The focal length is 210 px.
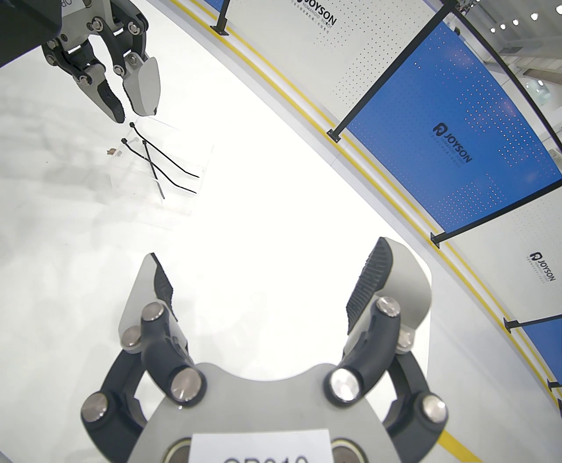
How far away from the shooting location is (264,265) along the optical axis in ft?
0.94

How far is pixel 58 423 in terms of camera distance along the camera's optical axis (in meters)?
0.14

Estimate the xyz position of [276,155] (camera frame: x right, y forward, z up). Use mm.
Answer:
(6, 401, 136)

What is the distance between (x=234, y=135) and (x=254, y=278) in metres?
0.25

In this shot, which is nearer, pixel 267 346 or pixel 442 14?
pixel 267 346

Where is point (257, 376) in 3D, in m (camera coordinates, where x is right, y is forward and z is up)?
(-0.015, 0.221, -0.157)

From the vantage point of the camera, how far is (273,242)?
308 millimetres

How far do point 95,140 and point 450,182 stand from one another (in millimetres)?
2203

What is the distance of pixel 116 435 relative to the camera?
56mm

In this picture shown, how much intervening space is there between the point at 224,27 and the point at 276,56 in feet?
1.38

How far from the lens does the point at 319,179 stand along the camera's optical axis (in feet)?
1.44

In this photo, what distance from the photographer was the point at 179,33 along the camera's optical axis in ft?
1.40

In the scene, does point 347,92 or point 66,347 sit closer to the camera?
point 66,347

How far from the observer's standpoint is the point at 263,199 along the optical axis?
0.34 meters

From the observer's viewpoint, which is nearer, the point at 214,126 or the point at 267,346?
the point at 267,346

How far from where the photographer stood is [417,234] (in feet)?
6.38

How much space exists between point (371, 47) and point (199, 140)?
147.0 centimetres
